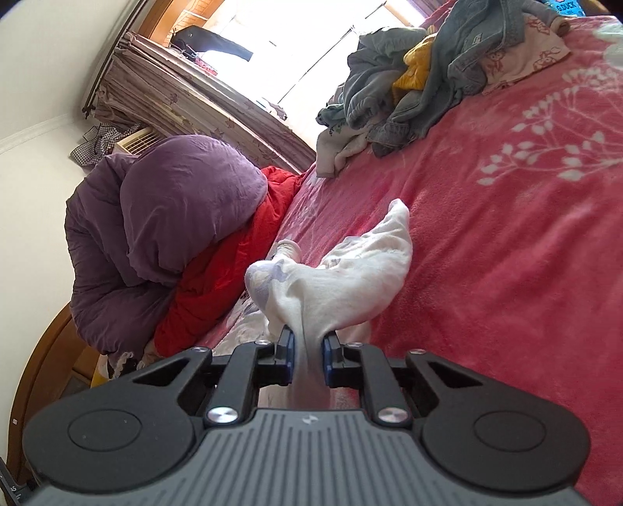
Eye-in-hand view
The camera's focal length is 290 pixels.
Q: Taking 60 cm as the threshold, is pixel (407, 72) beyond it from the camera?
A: No
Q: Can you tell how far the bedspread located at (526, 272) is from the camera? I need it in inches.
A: 5.5 in
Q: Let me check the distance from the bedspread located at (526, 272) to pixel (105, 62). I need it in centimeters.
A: 293.3 cm
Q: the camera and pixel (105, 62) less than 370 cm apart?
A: Yes
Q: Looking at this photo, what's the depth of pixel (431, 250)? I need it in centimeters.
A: 22.6 cm
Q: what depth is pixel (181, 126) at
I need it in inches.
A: 78.7 in
